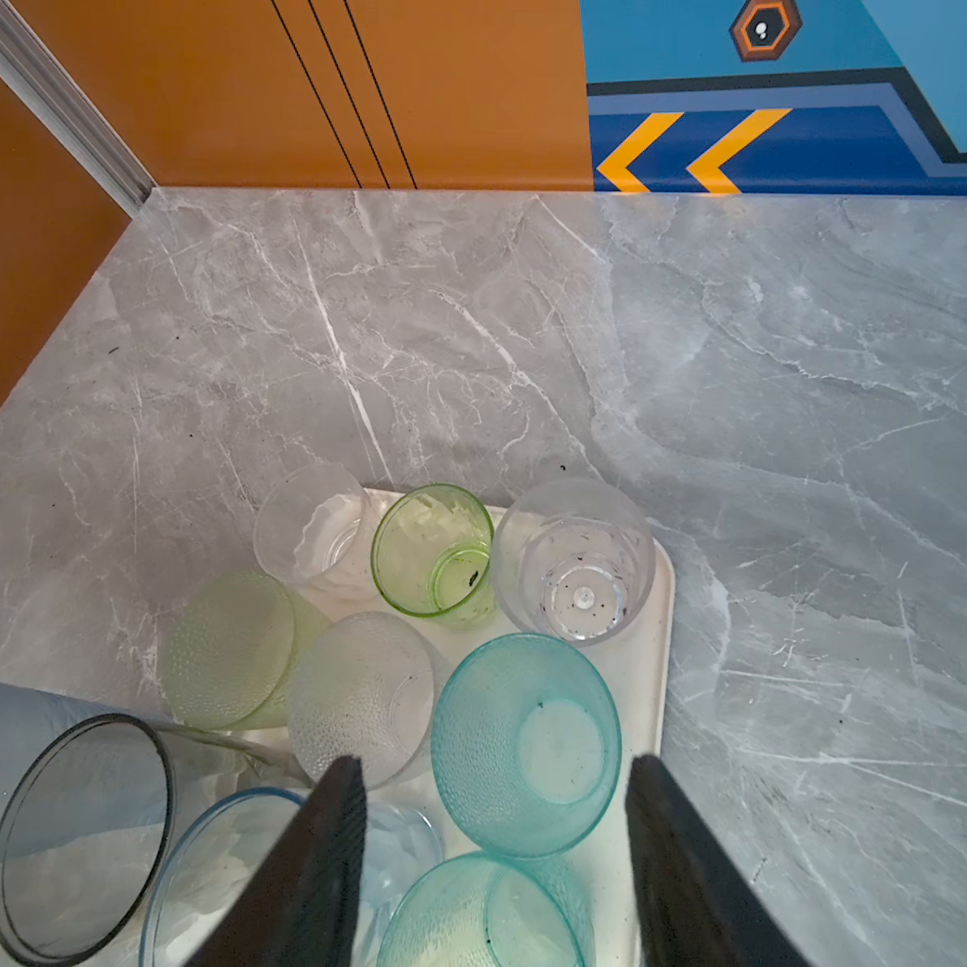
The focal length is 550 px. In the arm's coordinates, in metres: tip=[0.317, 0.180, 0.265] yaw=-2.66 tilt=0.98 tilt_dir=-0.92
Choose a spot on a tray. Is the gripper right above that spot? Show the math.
Tray: at (632, 654)
Where the gripper would land: (581, 782)
Offset right in the picture ≈ 0.025 m
Offset up in the picture ≈ 0.065 m
Picture right, in the arm's axes = (cos(yaw), sin(yaw)) = (cos(-2.66), sin(-2.66)) = (-0.886, -0.463)
Picture up, in the arm's axes = (-sin(yaw), cos(yaw)) = (0.463, -0.886)
Move = offset right × picture right + offset up × picture up = 0.025 × (-0.886, -0.463) + 0.065 × (0.463, -0.886) = (0.008, -0.069) m
Goal = tip + move = (0.317, 0.180) + (0.008, -0.069) = (0.325, 0.111) m
Length of the move = √(0.008² + (-0.069)²) = 0.069 m
Lined up (within 0.02 m)? 0.069 ≥ 0.02, so no
